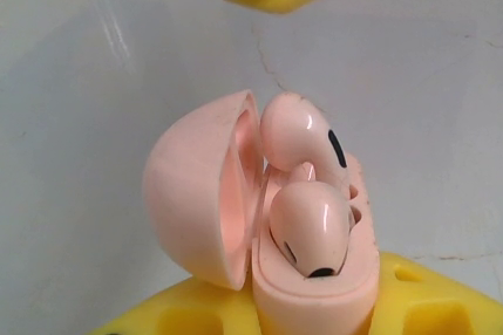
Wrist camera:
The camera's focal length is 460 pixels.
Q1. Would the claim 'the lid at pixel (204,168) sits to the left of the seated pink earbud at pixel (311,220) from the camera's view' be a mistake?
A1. No.

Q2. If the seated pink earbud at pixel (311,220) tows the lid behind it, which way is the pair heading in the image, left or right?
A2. Right.

